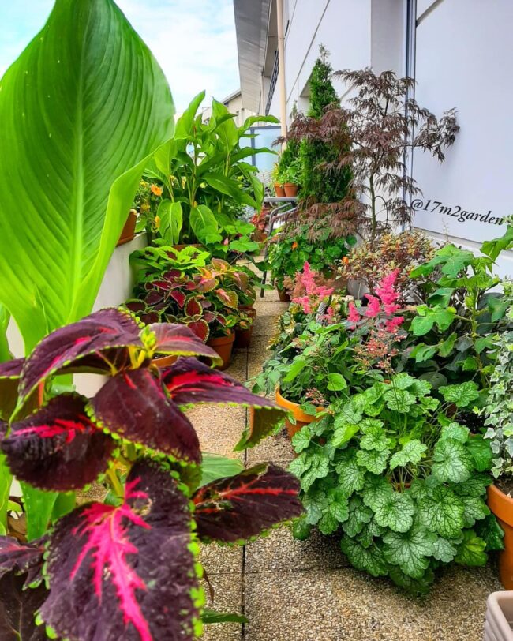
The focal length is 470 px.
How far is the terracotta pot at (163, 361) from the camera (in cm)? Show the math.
Edges: (152, 364), (177, 359)
Actual size ≈ 10.4 cm
Size in the image = √((177 - 152)² + (364 - 359)²) = 25 px
Distance = focal length × actual size / size in the image = 470 × 10.4 / 25 = 195.5 cm
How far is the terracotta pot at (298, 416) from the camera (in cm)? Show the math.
Edges: (275, 390), (315, 420)
Actual size ≈ 15.9 cm
Size in the image = √((315 - 275)² + (420 - 390)²) = 50 px
Distance = focal length × actual size / size in the image = 470 × 15.9 / 50 = 149.5 cm
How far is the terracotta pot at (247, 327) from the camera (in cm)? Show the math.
Edges: (247, 306), (240, 348)
Actual size ≈ 27.1 cm
Size in the image = √((247 - 240)² + (348 - 306)²) = 43 px
Distance = focal length × actual size / size in the image = 470 × 27.1 / 43 = 296.2 cm
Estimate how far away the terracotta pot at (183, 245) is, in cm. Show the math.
Edges: (174, 247), (201, 245)
Actual size ≈ 16.2 cm
Size in the image = √((201 - 174)² + (247 - 245)²) = 27 px
Distance = focal length × actual size / size in the image = 470 × 16.2 / 27 = 282.0 cm
